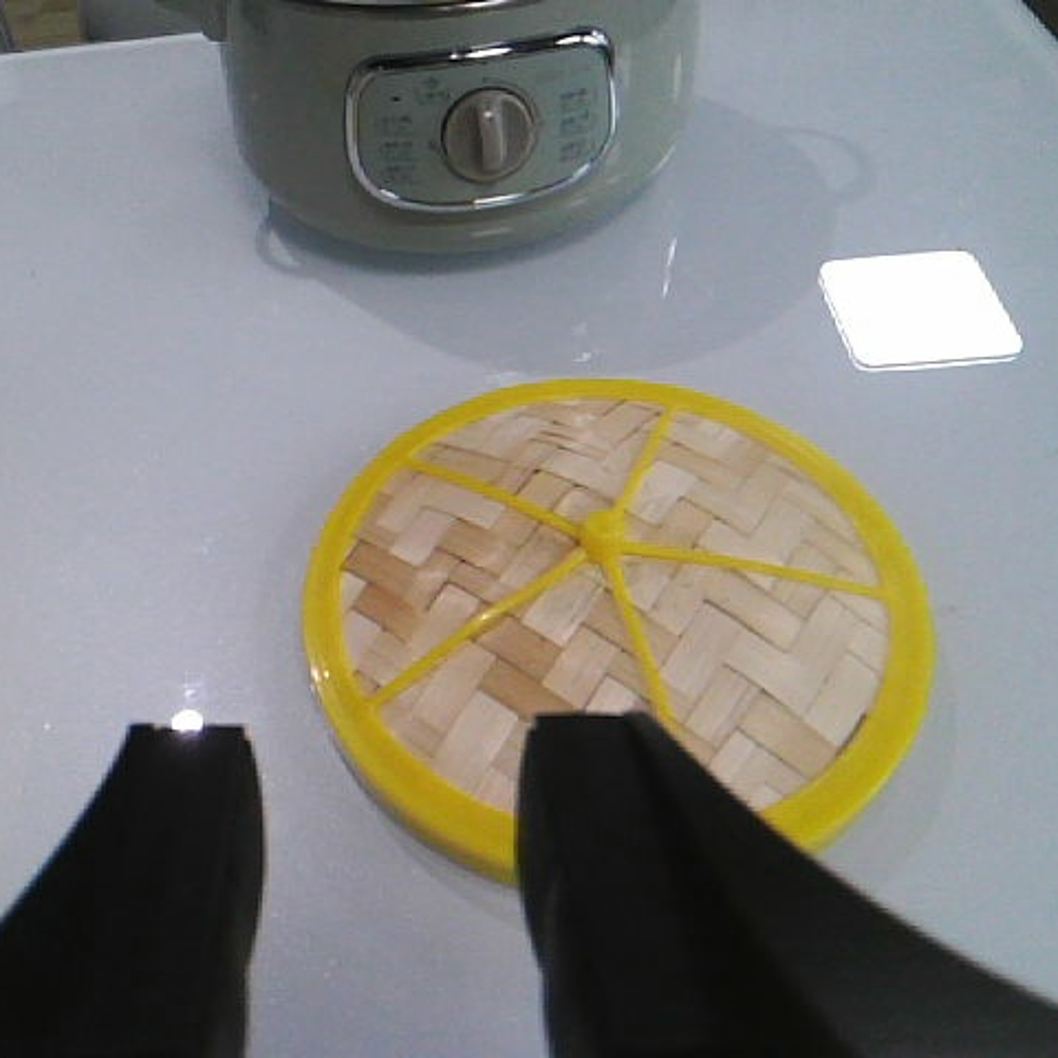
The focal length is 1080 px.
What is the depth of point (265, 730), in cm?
39.5
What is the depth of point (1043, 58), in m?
0.629
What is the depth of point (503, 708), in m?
0.359
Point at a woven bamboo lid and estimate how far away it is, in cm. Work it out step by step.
Position in the image: (585, 545)
Opposite edges: (310, 654), (921, 588)
Size in pixels = sqrt((921 - 310)**2 + (654 - 588)**2) = 615 px
Real size ~ 21.8 cm
Depth = focal length * real size / size in pixels = 1080 * 21.8 / 615 = 38.3 cm
